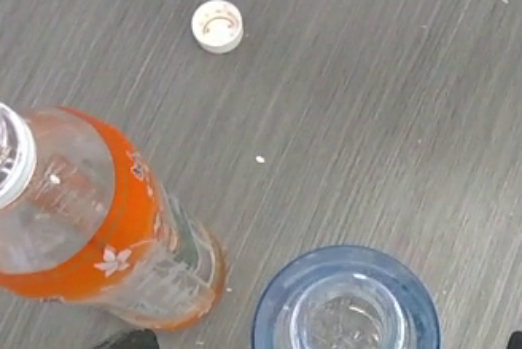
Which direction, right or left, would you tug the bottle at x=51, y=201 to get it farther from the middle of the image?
left
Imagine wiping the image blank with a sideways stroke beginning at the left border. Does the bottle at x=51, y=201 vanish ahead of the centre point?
yes
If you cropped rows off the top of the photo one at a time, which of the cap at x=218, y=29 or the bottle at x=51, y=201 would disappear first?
the cap
